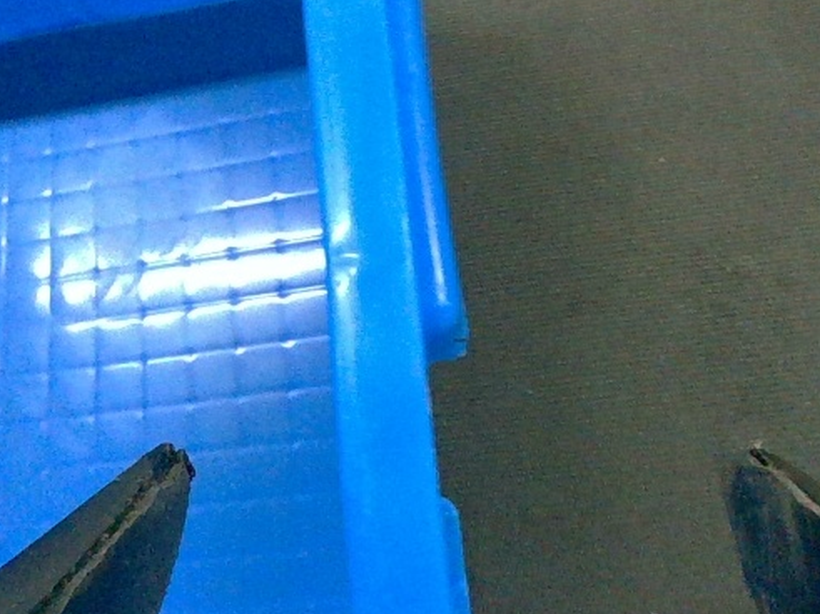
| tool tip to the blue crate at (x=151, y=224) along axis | 20 centimetres |
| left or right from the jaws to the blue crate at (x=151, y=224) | left |
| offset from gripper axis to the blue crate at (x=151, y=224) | 12 centimetres to the left, then 5 centimetres down |
